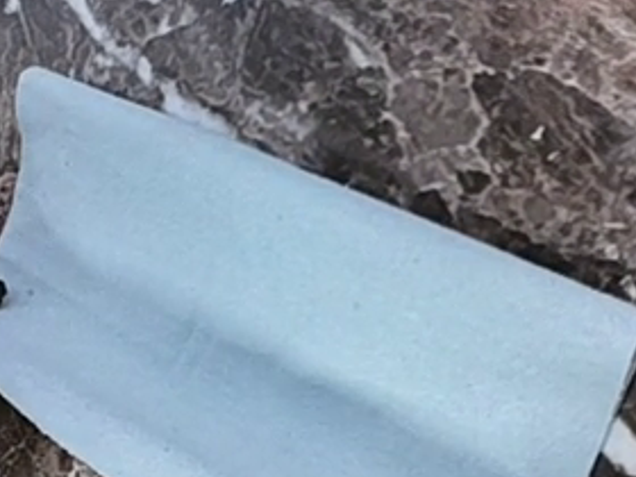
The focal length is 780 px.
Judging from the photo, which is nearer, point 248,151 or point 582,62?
point 582,62

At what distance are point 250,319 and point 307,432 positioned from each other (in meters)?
0.02

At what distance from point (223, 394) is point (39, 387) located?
4.3 centimetres

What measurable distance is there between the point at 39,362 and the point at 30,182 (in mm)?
41

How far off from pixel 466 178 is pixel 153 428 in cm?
7.3

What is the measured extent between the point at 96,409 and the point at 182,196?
0.04m

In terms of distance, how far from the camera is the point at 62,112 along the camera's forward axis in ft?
0.52

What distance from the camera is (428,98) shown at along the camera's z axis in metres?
0.12

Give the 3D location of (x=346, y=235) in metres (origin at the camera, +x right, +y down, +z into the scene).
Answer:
(0.004, -0.001, 0.121)

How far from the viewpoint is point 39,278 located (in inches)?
6.35

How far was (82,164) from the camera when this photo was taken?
0.510ft

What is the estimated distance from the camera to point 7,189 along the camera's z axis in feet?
0.57

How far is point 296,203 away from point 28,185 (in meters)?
0.07

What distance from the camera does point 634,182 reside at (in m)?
0.10

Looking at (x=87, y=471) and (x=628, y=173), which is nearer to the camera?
(x=628, y=173)

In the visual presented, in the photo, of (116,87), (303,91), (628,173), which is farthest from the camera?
(116,87)

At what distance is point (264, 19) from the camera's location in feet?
0.44

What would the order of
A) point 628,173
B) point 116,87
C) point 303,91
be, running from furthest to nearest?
point 116,87 > point 303,91 > point 628,173

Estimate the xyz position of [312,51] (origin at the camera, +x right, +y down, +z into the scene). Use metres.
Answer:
(-0.001, -0.031, 0.128)

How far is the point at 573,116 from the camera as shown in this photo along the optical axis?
0.341 feet

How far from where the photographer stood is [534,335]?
0.342 feet

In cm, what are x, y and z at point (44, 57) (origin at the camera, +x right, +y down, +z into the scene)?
(-6.3, -4.1, 16.8)

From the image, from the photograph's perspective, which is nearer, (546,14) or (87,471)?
(546,14)
